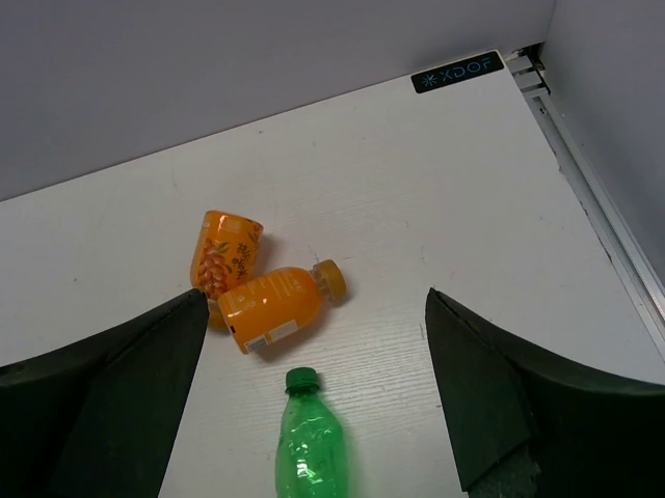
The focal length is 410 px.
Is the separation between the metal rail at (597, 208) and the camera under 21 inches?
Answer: Yes
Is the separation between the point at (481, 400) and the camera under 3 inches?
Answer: No
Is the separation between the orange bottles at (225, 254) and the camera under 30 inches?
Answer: Yes
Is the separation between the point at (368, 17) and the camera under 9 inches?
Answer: No
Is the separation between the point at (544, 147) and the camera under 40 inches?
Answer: Yes
